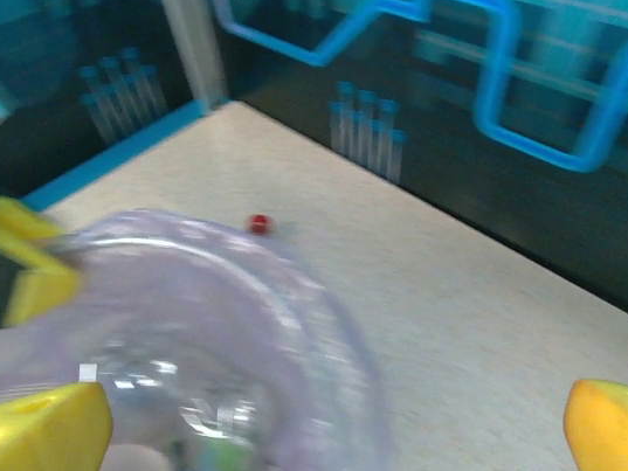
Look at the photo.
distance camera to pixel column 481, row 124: 516 millimeters
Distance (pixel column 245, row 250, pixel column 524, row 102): 371 millimeters
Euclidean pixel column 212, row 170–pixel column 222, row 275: 523 millimeters
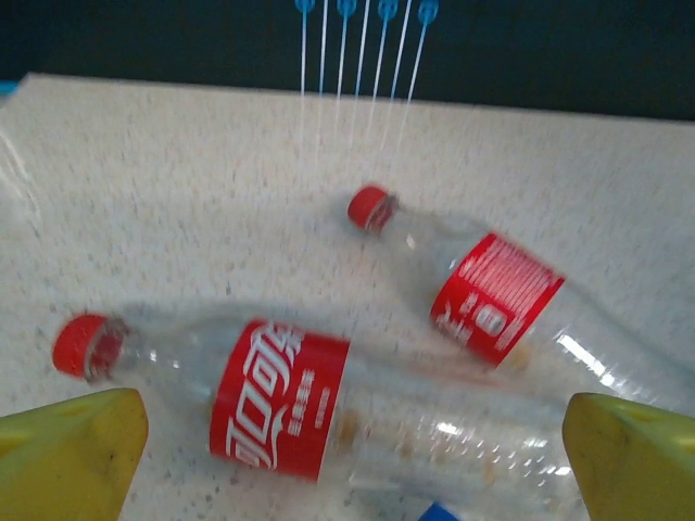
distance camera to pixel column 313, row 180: 338 millimeters
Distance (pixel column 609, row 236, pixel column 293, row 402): 293 millimeters
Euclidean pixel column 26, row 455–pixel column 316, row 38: 401 millimeters
